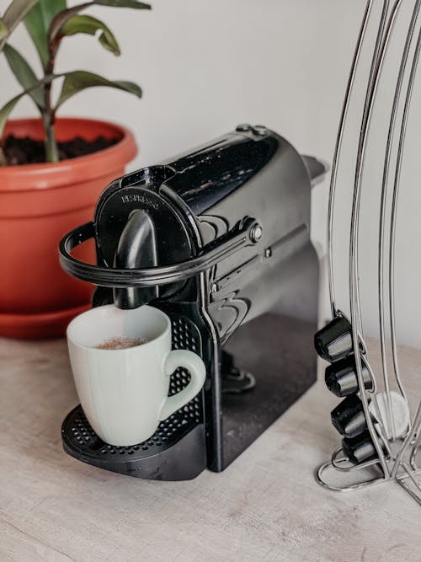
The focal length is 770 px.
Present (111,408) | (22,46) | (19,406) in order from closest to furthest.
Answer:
(111,408) → (19,406) → (22,46)

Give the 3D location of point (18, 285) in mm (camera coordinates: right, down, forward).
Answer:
(-203, 4, 812)

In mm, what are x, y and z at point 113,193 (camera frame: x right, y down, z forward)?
(-73, -65, 576)

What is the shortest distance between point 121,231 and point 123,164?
0.25m

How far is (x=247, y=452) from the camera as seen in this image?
645 millimetres

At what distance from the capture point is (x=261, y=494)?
1.96 ft

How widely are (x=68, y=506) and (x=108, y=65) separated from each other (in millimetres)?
578

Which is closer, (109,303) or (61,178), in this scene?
(109,303)

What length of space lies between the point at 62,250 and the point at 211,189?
12 centimetres

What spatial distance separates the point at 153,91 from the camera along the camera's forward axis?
0.92 metres

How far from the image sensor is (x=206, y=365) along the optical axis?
574 millimetres

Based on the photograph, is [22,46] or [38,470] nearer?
[38,470]

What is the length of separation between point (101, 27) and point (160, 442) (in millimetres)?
387

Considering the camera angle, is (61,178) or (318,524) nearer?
(318,524)

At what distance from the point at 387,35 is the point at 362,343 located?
8.7 inches

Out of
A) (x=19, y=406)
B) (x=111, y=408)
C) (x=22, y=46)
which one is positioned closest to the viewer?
(x=111, y=408)

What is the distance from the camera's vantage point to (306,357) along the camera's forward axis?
0.72 m

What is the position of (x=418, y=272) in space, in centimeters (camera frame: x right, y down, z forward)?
(21, -1, 77)

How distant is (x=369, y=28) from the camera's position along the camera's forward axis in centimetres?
71

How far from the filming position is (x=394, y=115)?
0.52 meters

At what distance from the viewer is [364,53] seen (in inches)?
28.4

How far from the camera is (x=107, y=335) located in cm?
60

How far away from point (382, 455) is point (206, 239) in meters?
0.21
